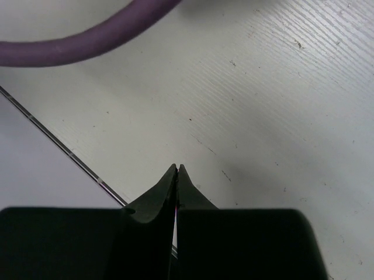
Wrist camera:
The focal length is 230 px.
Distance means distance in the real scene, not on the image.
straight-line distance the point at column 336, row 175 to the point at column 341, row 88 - 84 mm
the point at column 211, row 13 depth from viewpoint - 227 mm
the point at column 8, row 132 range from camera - 402 mm
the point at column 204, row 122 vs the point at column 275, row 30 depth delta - 52 mm
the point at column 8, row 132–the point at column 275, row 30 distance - 451 mm
